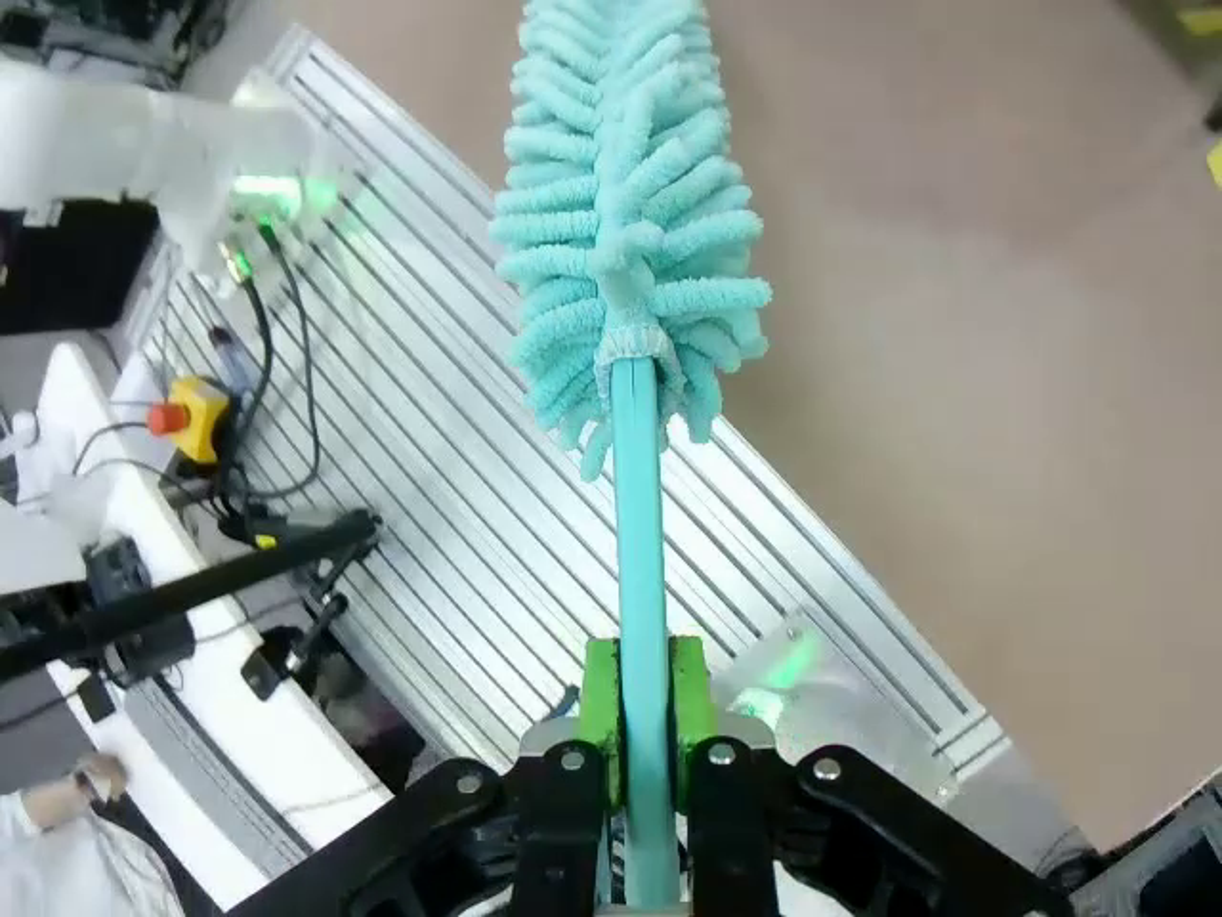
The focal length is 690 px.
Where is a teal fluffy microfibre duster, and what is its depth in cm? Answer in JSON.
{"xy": [625, 224], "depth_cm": 14.1}
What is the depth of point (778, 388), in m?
0.39
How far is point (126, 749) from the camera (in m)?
0.84
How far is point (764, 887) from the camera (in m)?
0.07
